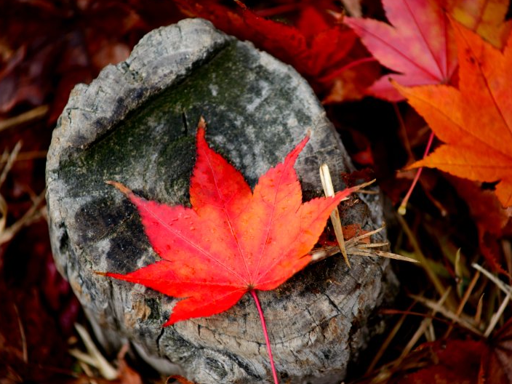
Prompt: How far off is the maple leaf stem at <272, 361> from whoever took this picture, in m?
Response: 0.187

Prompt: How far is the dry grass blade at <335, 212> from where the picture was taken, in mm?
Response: 195

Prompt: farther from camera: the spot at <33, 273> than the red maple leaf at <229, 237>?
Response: yes

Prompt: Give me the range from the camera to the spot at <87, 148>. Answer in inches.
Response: 8.3

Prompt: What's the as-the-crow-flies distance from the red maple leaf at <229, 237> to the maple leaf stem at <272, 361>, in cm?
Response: 3.8

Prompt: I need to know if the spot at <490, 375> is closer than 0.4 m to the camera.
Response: yes

